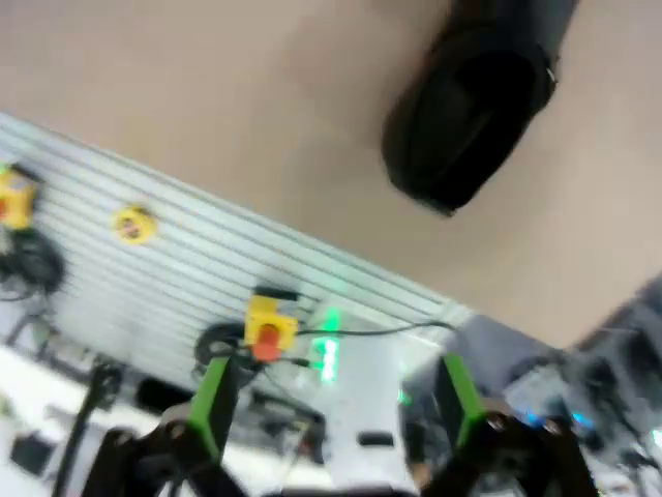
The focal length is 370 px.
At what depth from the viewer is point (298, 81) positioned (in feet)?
0.861

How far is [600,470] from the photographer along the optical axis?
1.390m

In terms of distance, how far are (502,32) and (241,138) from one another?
0.703 feet

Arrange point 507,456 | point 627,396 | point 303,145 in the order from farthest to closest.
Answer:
point 627,396 → point 303,145 → point 507,456

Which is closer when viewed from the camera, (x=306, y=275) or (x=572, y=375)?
(x=306, y=275)

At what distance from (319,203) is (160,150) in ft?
0.493

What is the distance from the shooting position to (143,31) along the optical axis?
23.4cm

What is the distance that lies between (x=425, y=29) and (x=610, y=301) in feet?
1.334

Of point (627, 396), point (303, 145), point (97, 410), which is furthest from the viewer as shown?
point (627, 396)

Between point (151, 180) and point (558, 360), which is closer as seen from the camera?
point (151, 180)

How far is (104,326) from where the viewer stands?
68.1 centimetres

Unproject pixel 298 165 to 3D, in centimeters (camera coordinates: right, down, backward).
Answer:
(-2.7, -7.5, -30.7)

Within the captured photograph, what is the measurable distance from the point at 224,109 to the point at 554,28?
244 mm

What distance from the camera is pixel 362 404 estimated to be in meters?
0.522

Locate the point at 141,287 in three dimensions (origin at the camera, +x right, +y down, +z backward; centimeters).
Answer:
(-33.5, 5.7, -60.4)

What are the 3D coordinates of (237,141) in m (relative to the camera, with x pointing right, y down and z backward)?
(-0.078, -0.094, -0.295)

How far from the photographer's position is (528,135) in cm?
27.5

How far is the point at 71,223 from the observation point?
20.49 inches

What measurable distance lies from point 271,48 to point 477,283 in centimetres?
30.2

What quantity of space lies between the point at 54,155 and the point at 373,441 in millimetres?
626

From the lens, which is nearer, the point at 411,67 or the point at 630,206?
the point at 411,67

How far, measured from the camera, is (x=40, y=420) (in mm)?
829

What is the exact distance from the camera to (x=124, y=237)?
505mm
